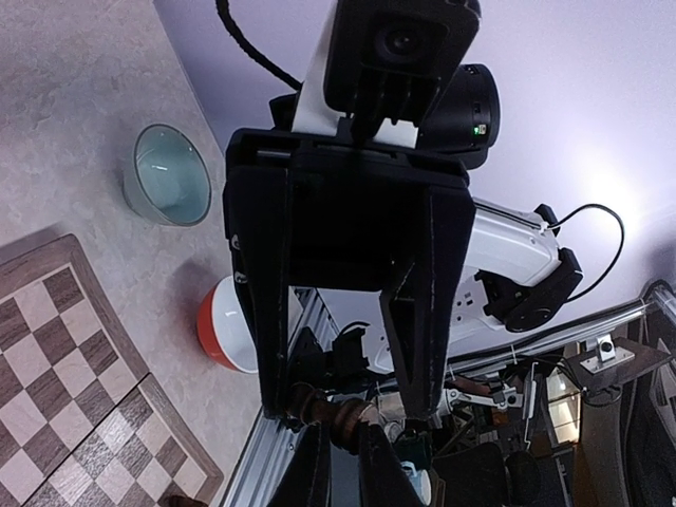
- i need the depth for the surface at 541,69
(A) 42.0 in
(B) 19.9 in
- B
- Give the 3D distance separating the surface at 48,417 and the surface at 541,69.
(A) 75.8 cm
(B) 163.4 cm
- A
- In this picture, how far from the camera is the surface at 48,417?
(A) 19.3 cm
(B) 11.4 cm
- A
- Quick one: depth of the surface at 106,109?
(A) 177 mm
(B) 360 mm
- B
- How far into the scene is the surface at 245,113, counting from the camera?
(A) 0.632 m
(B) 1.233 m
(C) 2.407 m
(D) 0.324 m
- A
